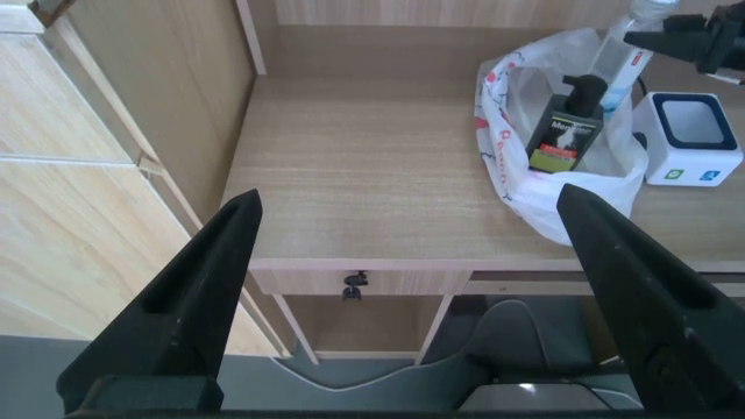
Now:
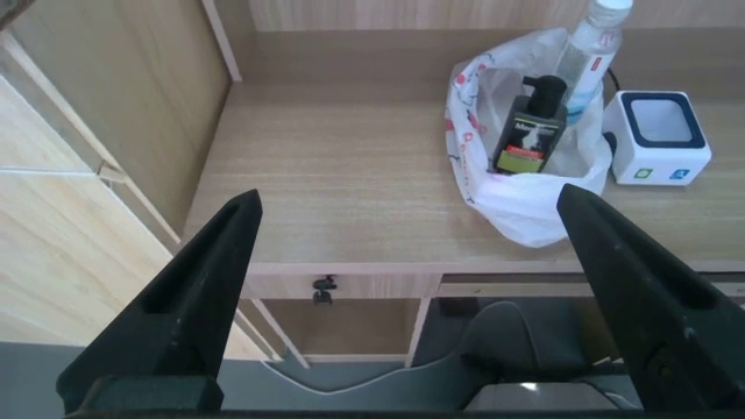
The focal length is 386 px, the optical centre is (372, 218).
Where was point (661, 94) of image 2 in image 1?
[692, 96]
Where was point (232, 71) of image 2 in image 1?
[257, 64]
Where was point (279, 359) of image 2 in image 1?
[289, 355]
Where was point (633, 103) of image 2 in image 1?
[665, 104]
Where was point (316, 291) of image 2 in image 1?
[346, 287]
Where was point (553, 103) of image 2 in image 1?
[592, 102]
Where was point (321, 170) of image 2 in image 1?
[352, 166]
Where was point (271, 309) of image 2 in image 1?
[291, 305]
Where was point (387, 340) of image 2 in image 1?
[398, 337]
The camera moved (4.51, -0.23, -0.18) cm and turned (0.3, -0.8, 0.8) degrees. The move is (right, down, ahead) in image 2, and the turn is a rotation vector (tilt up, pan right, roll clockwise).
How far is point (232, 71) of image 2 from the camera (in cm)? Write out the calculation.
Same point in image 1: (257, 64)
Lens distortion: small
With the camera's turn undone = (257, 64) rotated by (-0.3, 0.8, -0.8) degrees = (261, 69)
Shift in x = 261 - 232 = 29 px
Pixels from centre = 261 - 372 = -111 px
Depth = (focal length * move right - pixels from centre * move ahead) / shift = (386 * 4.51 - (-111) * (-0.18)) / 29 = (1740.86 - 19.98) / 29 = 1720.88 / 29 = 59.3 cm
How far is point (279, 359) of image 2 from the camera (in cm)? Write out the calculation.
Same point in image 1: (289, 355)
Lens distortion: small
With the camera's turn undone = (289, 355) rotated by (-0.3, 0.8, -0.8) degrees = (296, 358)
Shift in x = 296 - 279 = 17 px
Pixels from centre = 296 - 372 = -76 px
Depth = (focal length * move right - pixels from centre * move ahead) / shift = (386 * 4.51 - (-76) * (-0.18)) / 17 = (1740.86 - 13.68) / 17 = 1727.18 / 17 = 101.6 cm
